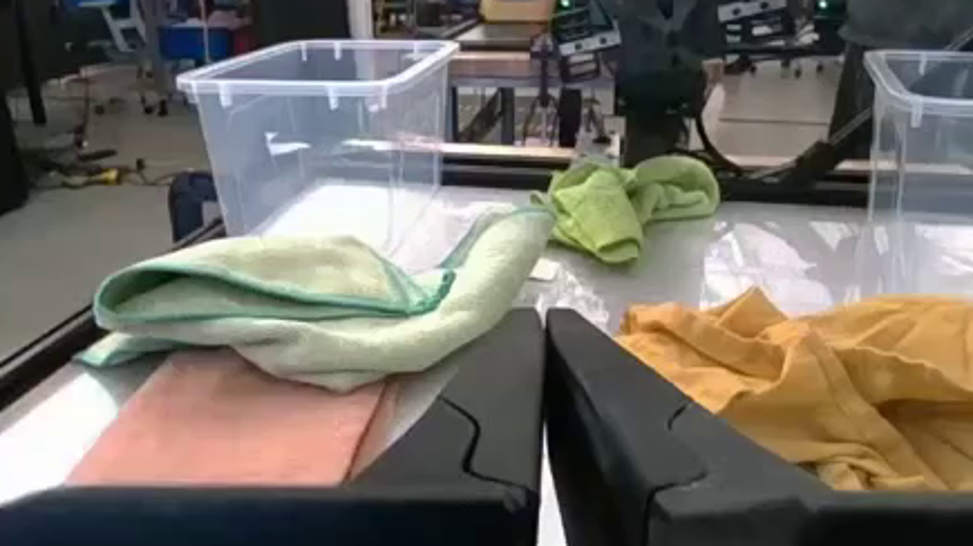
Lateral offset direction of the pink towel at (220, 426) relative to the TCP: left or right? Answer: left
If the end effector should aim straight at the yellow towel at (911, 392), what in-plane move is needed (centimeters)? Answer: right: 19.4 / down: 13.9
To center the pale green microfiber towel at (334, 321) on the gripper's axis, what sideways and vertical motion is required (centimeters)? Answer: left: 9.9 / down: 15.0
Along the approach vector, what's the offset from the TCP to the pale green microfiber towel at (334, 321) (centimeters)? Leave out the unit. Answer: 29.0
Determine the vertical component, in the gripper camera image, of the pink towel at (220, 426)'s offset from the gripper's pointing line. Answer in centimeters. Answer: down: 17.1
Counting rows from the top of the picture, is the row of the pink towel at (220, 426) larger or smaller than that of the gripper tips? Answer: larger
